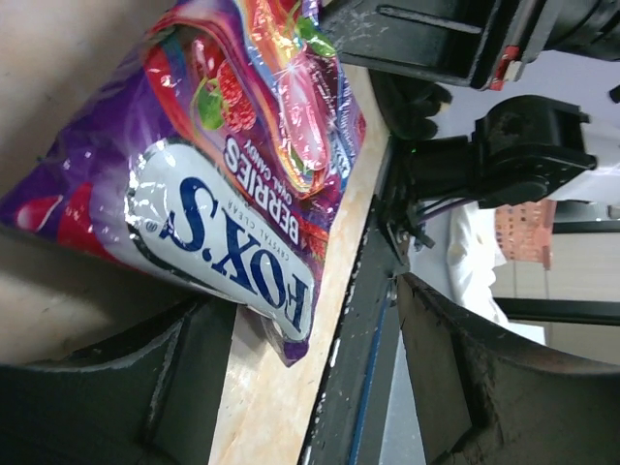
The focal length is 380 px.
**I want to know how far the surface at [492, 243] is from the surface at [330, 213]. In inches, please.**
About 27.9 inches

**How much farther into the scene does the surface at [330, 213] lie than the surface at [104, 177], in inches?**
About 4.4 inches

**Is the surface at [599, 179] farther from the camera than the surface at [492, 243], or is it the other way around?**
The surface at [492, 243]

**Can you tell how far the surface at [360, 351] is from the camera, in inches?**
About 11.0 inches

